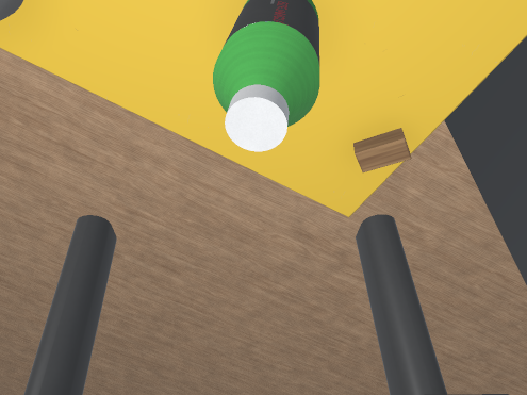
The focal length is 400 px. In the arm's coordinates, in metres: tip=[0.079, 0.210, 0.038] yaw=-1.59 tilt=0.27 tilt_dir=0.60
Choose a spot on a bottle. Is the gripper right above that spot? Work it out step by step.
Bottle: at (268, 67)
Spot straight below the gripper: (272, 63)
Gap right in the image ≈ -0.002 m
Gap up in the image ≈ -0.001 m
Image right, in the arm's axes = (cos(yaw), sin(yaw)) = (cos(-1.59), sin(-1.59)) = (-0.019, -1.000)
Image up, in the arm's axes = (-sin(yaw), cos(yaw)) = (1.000, -0.019)
Move = gap right * image right + gap up * image up = -0.002 * (-0.019, -1.000) + (-0.001) * (1.000, -0.019) = (-0.001, 0.002) m
New position = tip + move = (0.079, 0.210) + (-0.001, 0.002) = (0.078, 0.212) m
Distance to move = sqrt((-0.001)^2 + 0.002^2) = 0.002 m
Lined up (within 0.02 m)? 0.002 < 0.02, so yes
